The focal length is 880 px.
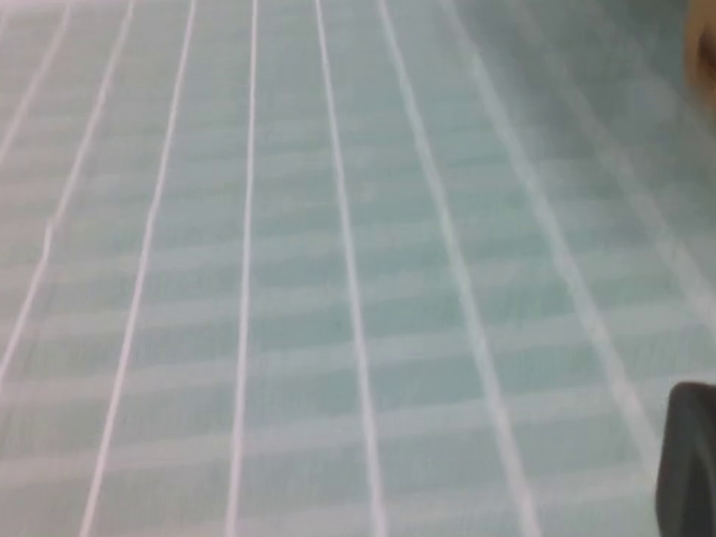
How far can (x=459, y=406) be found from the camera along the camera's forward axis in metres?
0.324

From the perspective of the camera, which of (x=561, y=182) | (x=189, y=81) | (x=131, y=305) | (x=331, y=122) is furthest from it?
(x=189, y=81)

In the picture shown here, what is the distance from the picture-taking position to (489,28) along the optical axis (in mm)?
600

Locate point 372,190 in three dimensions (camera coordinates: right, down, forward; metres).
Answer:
(0.007, -0.040, 0.449)

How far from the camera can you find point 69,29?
0.664 metres

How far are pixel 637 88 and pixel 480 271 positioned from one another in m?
0.195

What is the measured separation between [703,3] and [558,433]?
25.3 centimetres

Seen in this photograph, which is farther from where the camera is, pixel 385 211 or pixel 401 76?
pixel 401 76

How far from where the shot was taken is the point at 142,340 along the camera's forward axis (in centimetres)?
37.1

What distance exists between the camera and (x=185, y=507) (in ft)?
0.979

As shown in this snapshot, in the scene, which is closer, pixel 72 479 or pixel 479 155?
pixel 72 479

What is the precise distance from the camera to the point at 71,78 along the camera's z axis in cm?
59.2

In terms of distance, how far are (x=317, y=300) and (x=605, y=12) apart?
34.9 cm

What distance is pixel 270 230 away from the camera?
1.403 ft

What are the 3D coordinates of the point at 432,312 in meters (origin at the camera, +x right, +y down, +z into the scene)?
(0.031, 0.018, 0.368)

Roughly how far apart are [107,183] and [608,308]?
270mm

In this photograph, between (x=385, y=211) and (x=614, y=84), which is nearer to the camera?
(x=385, y=211)

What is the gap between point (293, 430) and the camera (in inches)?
12.65

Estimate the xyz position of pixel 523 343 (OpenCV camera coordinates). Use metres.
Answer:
(0.065, 0.030, 0.348)

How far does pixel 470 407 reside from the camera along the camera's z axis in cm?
32.2

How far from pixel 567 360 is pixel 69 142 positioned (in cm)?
32.4

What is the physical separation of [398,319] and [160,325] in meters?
0.101

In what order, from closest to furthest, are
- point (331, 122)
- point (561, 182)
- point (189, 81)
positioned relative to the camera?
point (561, 182), point (331, 122), point (189, 81)
